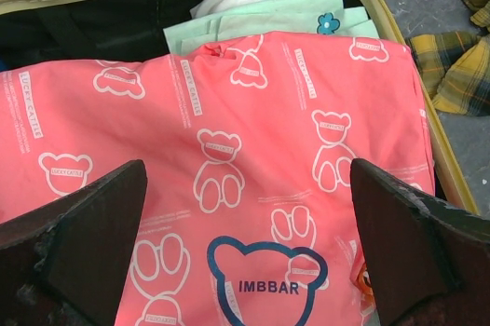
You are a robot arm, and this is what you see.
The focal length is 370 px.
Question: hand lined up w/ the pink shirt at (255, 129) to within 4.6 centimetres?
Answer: no

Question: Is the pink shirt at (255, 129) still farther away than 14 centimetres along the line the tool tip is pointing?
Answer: no

